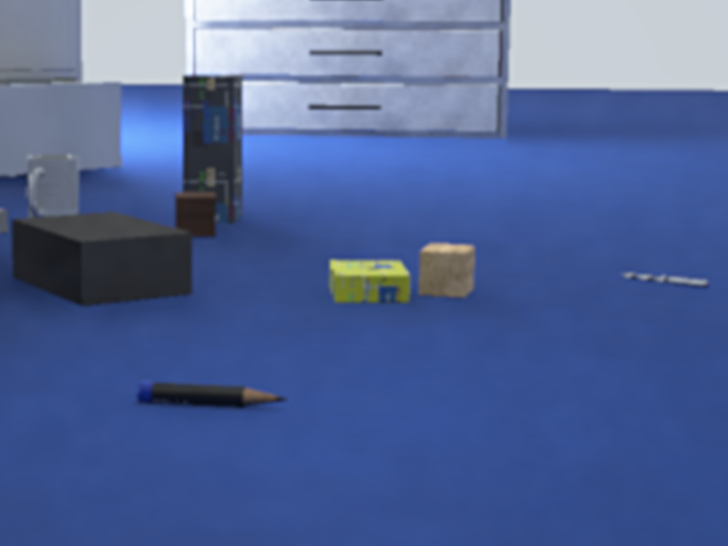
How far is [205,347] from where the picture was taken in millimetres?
1139

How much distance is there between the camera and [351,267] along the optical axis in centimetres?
136.8

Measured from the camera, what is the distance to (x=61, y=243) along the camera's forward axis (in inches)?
51.70

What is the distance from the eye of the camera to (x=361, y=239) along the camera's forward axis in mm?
1720

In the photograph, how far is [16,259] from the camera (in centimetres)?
141.0

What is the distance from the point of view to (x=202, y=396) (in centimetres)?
95.6
